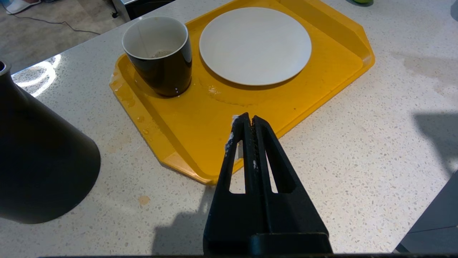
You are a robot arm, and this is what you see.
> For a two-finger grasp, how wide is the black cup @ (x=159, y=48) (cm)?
8.5 cm
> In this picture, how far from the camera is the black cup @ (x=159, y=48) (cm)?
38.2 cm
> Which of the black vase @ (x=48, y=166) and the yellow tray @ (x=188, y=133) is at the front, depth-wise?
The black vase
